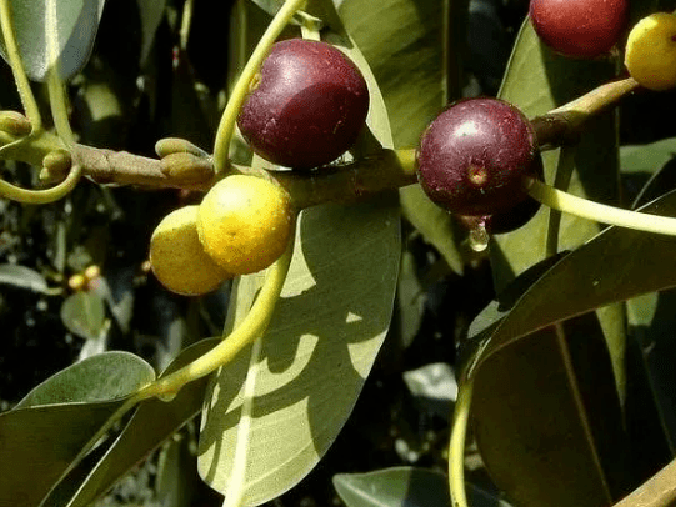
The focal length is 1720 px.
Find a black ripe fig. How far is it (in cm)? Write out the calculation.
Location: (304, 105)
Edges: (266, 159), (341, 53)
Size in the image = sqrt((341 - 266)^2 + (159 - 53)^2) = 130 px
True size ≈ 1.2 cm
Distance from the camera = focal length * true size / size in the image = 1720 * 1.2 / 130 = 15.9 cm
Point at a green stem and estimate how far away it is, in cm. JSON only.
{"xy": [617, 214], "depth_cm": 15.0}
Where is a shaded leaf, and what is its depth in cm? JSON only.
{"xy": [652, 252], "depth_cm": 16.6}
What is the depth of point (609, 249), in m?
0.162
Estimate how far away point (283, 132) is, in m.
0.153
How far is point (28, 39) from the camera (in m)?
0.169
